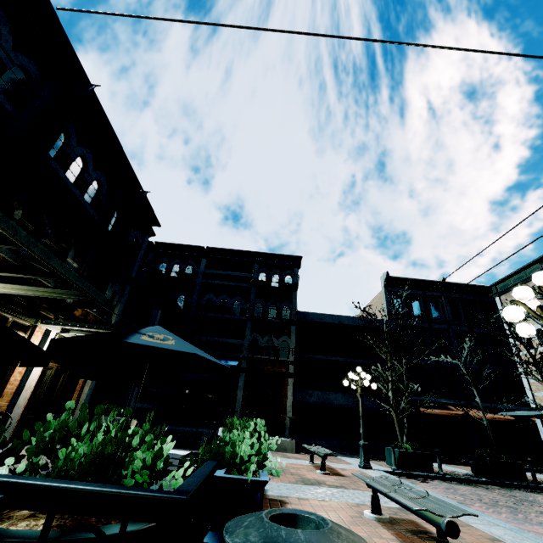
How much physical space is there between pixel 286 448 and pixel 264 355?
5572 millimetres

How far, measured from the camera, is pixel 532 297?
13.1 ft

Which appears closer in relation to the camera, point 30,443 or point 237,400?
point 30,443

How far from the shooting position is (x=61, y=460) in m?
1.30

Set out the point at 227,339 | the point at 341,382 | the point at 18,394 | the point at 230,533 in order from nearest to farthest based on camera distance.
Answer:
the point at 230,533, the point at 18,394, the point at 227,339, the point at 341,382

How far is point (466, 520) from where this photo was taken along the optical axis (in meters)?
4.98

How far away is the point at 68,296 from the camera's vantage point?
5305mm

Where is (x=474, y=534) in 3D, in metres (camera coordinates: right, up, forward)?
(3.30, -4.26, 4.41)

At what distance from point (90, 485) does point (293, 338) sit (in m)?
17.5

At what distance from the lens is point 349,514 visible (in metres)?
4.77

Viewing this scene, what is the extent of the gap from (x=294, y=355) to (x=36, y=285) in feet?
41.7

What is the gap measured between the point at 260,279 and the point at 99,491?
19369 mm

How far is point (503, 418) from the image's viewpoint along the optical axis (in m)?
17.9

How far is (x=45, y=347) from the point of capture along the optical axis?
7883 millimetres

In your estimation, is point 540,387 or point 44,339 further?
point 540,387

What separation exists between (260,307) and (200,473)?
1629 cm

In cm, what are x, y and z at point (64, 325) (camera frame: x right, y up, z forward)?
(-570, -149, 749)

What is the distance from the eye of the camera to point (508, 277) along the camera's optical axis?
19.6 metres

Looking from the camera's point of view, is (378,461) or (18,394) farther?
(378,461)

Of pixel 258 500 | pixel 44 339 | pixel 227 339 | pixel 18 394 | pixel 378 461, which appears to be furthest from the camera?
pixel 227 339

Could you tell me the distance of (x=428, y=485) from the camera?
899cm

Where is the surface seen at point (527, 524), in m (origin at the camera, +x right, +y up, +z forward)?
(5.34, -5.29, 5.67)

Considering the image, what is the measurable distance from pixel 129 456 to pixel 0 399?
863cm
